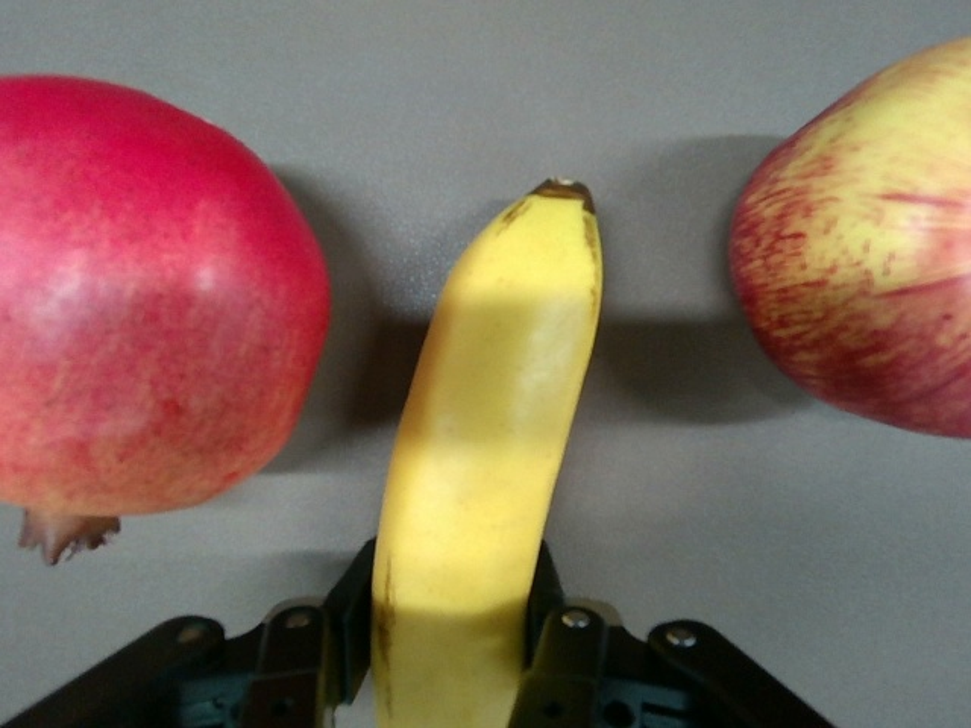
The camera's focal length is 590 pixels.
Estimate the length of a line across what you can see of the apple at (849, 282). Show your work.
True span ≈ 6.1 cm
Edge pixels: (849, 91), (849, 411)
Span in pixels = 411 − 91 = 320 px
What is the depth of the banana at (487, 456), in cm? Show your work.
True span ≈ 3.5 cm
Edge pixels: (397, 437), (557, 472)
Span in pixels = √((557 − 397)² + (472 − 437)²) = 164 px
Distance from the camera = focal length × true span ÷ span in pixels = 590 × 3.5 ÷ 164 = 12.6 cm
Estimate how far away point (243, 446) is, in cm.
10.2
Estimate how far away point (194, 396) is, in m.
0.091
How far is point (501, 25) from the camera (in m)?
0.150
